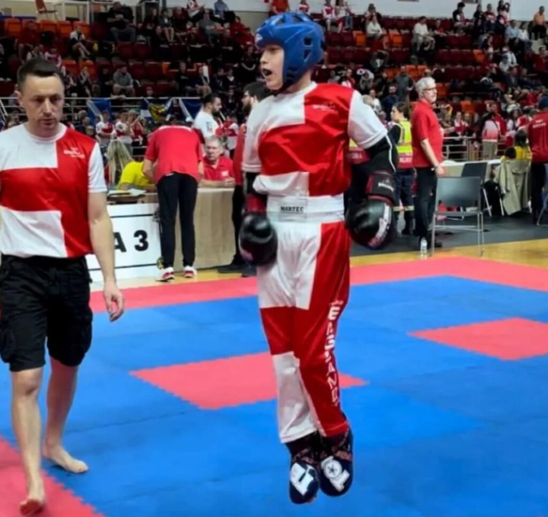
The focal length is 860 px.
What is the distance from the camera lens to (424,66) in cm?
2291

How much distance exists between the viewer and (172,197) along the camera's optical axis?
8.91 meters

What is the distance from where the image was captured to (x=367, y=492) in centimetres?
368

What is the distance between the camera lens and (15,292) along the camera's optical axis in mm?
3516

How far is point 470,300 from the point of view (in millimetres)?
7848

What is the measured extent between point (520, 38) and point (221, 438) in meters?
23.7

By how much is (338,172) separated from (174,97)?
15.4 metres

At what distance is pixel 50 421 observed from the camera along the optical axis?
4.00 m

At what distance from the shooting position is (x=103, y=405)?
496 centimetres

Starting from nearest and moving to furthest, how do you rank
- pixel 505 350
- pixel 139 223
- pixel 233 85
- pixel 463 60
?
pixel 505 350 → pixel 139 223 → pixel 233 85 → pixel 463 60

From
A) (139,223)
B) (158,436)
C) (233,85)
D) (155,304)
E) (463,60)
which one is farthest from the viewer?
(463,60)

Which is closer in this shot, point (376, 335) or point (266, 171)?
point (266, 171)

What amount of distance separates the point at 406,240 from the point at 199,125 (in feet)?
10.2

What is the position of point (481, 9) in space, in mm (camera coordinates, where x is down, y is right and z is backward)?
(-7736, 6464, -26688)

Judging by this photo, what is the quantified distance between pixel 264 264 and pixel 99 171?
0.95m

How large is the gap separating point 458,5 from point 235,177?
18.6 metres

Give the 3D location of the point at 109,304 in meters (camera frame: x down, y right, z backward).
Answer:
(0.20, -0.71, -3.68)

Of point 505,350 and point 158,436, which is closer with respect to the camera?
point 158,436

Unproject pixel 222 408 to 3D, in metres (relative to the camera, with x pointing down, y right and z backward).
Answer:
(0.85, -0.29, -4.88)

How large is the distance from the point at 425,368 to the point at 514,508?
220 cm

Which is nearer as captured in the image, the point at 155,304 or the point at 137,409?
the point at 137,409

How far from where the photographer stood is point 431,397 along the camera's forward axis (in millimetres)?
5020

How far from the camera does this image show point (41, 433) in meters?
4.47
